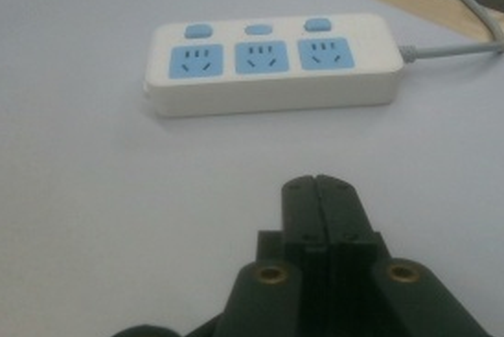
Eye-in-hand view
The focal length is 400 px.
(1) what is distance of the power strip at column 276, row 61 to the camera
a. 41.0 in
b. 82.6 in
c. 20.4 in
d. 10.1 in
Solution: d
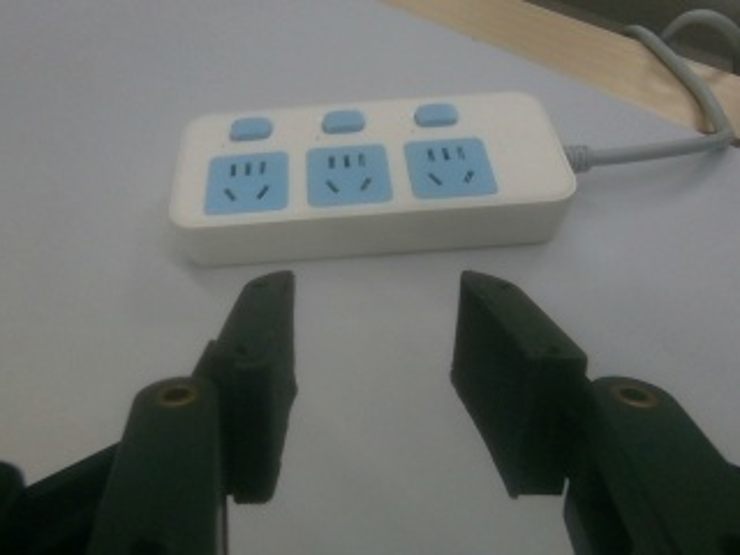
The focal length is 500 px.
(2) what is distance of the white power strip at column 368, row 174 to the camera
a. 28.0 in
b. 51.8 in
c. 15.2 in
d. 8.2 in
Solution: d
